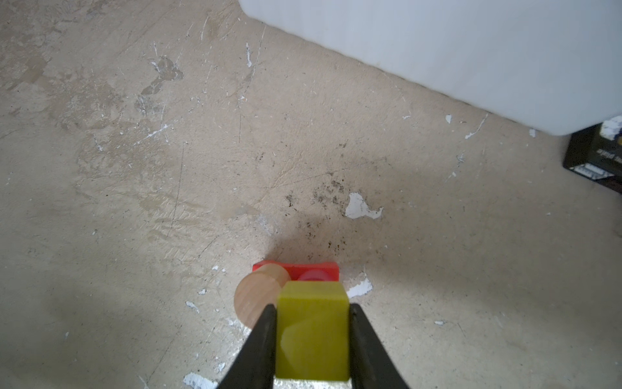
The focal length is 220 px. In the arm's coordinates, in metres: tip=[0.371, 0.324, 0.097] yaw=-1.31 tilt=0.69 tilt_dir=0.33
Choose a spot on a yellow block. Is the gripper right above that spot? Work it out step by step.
Yellow block: pixel (311, 339)
Spot straight below the gripper: (307, 317)
Error right in the picture ≈ 0.002 m
Error up in the picture ≈ -0.004 m
Picture right, in the arm's axes = (cos(yaw), sin(yaw)) = (cos(-1.31), sin(-1.31)) = (0.258, -0.966)
Picture up, in the arm's axes = (-sin(yaw), cos(yaw)) = (0.966, 0.258)
Move = error right · picture right + error up · picture up = 0.002 · (0.258, -0.966) + (-0.004) · (0.966, 0.258) = (-0.003, -0.003) m
Target = tip + move = (0.371, 0.324) + (-0.003, -0.003) = (0.368, 0.321) m
Distance to move = √((-0.003)² + (-0.003)²) = 0.004 m
Lined up (within 0.02 m)? 0.004 < 0.02, so yes
